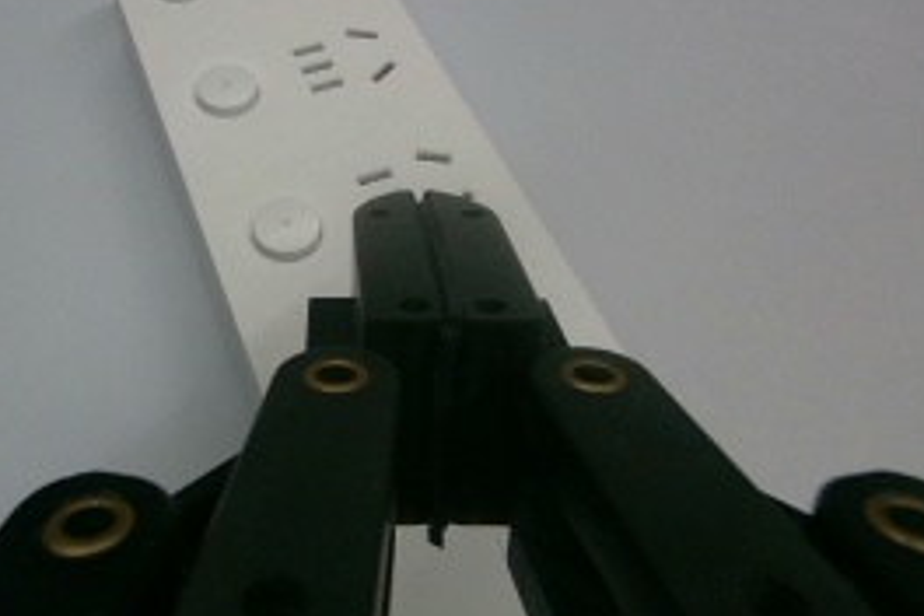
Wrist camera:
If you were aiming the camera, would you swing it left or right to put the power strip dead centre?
left
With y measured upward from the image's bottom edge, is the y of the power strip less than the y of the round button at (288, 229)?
no
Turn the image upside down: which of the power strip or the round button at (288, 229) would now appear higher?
the round button
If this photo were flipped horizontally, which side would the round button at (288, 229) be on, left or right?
right
